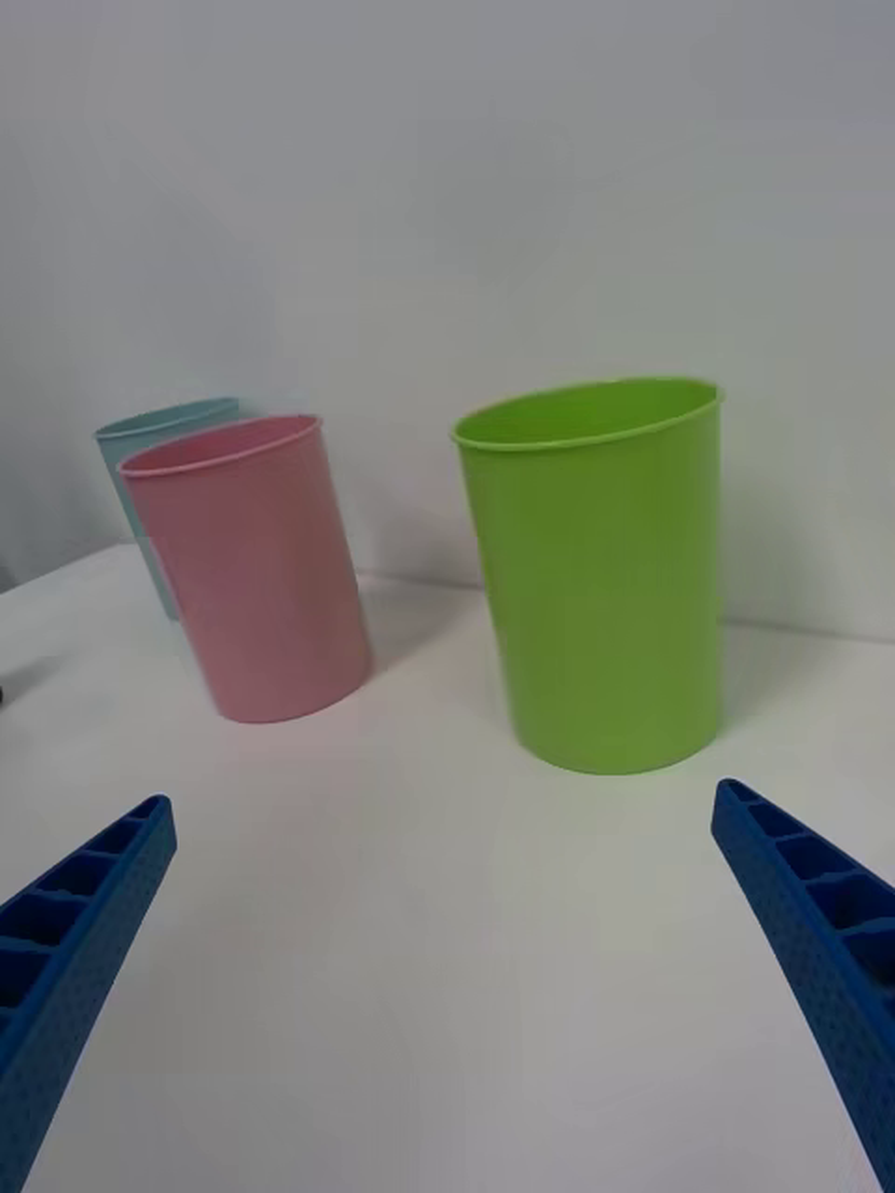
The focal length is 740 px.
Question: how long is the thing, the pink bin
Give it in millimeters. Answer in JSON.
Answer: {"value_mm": 268}

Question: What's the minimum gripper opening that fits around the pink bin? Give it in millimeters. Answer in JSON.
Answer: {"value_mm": 141}

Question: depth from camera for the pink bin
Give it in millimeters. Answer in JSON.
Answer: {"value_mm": 537}

